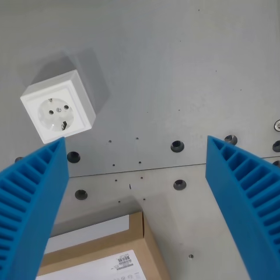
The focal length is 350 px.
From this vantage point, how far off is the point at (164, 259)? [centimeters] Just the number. 55.2
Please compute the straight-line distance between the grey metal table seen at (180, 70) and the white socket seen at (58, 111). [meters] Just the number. 0.153
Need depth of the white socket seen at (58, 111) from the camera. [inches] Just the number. 16.2
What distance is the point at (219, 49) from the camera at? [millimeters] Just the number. 415
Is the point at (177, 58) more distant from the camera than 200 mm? Yes
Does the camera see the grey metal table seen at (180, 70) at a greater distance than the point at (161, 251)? No
